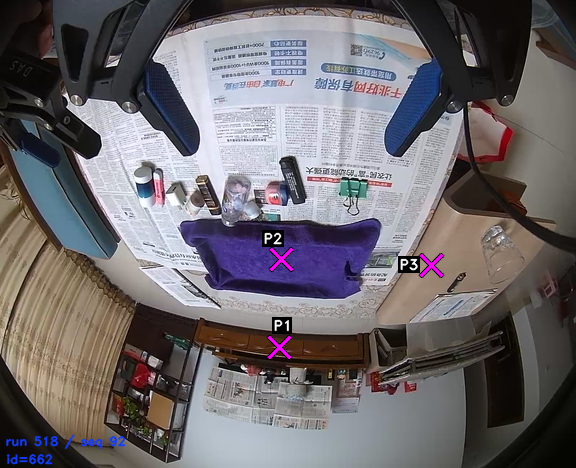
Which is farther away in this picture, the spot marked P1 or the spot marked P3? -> the spot marked P1
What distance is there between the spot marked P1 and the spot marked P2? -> 1.916 m
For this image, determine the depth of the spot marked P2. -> 0.472 m
